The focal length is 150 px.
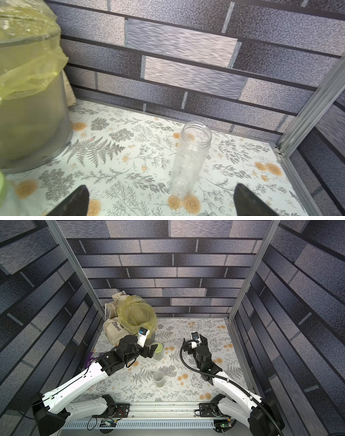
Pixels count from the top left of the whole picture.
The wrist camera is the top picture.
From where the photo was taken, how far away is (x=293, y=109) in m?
0.554

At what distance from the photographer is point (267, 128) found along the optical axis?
23.60 inches

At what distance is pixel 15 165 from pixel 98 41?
40.0 cm

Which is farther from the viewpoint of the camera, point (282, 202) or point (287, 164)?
point (287, 164)

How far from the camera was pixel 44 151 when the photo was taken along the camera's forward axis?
0.329m

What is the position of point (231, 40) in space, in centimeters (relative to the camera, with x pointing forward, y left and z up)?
(46.6, -17.6, 19.1)

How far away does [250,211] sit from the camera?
0.085 metres

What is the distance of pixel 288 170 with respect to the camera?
20.45 inches

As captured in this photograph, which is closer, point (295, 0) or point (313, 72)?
point (295, 0)

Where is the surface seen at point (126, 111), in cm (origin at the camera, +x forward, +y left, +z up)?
(56.0, 17.9, -1.1)

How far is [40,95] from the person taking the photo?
262 mm

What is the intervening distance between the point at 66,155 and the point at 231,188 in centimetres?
43.8

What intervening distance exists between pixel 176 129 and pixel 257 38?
0.359 metres

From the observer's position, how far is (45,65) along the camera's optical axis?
0.242 metres

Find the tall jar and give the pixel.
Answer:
[188,160]

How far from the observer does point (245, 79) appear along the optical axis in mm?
520

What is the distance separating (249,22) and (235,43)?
0.187ft

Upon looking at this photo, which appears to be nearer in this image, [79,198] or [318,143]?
[79,198]
